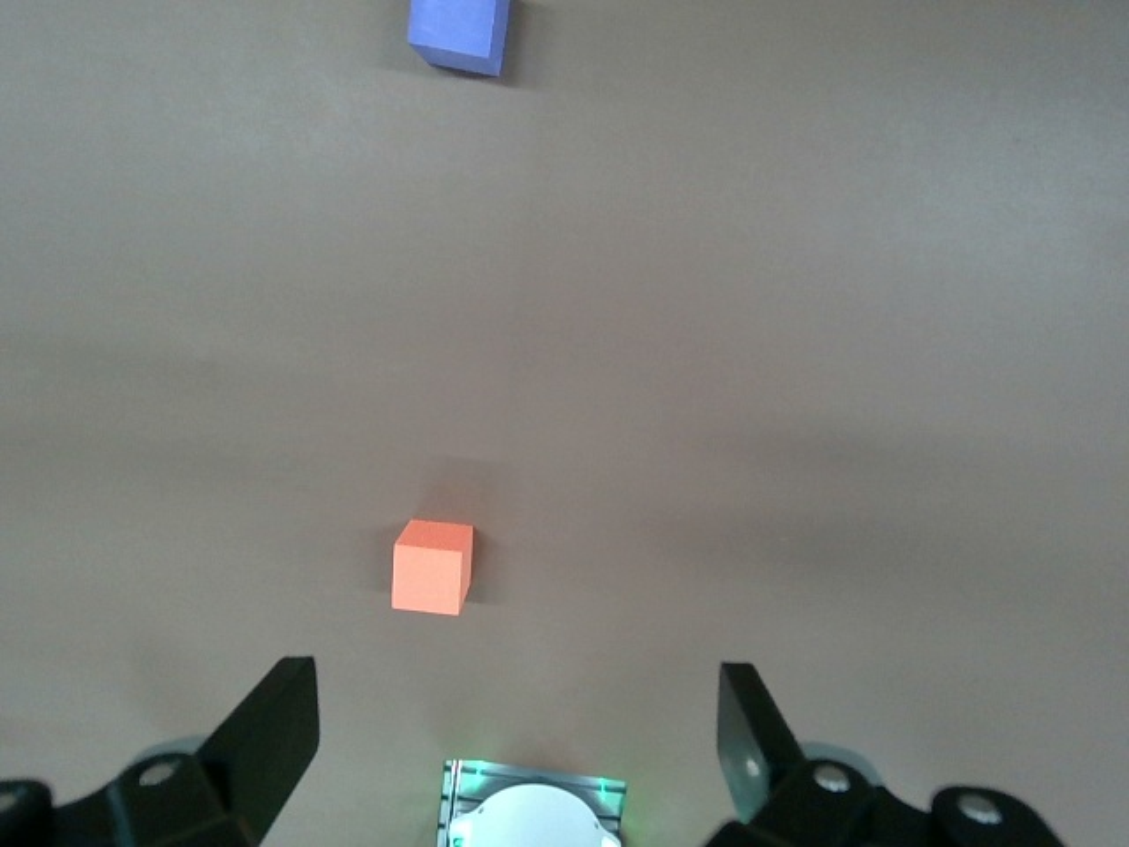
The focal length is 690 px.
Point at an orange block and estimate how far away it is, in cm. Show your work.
Position in the image: (433, 551)
Endpoints: (427, 610), (436, 523)
Span in the image = √((436 - 427)² + (610 - 523)²) = 87 px
Physical span ≈ 7.9 cm
Distance from the camera = focal length · physical span / span in the image = 690 · 7.9 / 87 = 62.7 cm
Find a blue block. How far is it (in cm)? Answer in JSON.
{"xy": [456, 34], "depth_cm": 47.8}
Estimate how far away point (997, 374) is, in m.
0.595
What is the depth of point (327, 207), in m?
0.571
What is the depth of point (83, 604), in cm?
67.8
